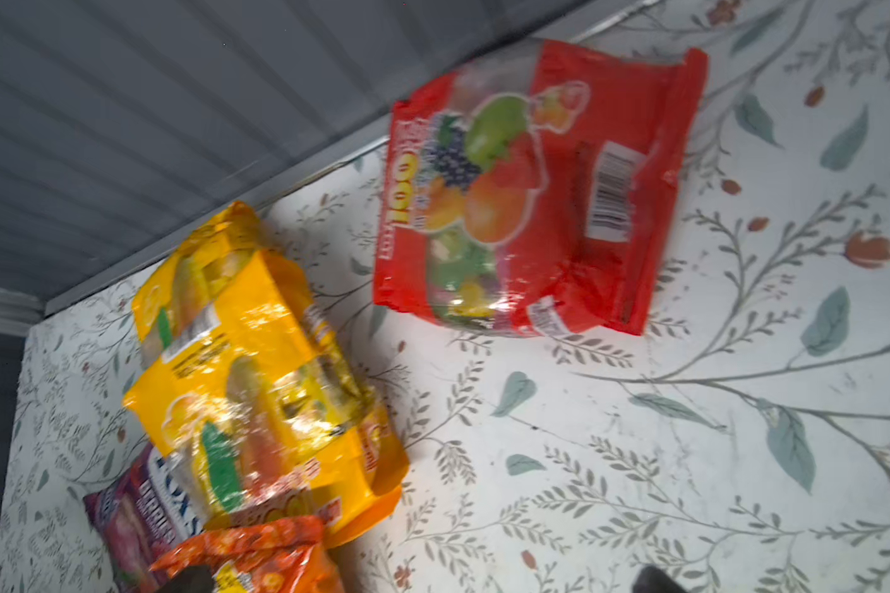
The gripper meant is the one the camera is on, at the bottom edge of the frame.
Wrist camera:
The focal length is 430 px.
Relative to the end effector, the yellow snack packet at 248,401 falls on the left.
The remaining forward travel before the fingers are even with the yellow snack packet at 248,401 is 164 mm.
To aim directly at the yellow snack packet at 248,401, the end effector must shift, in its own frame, down.
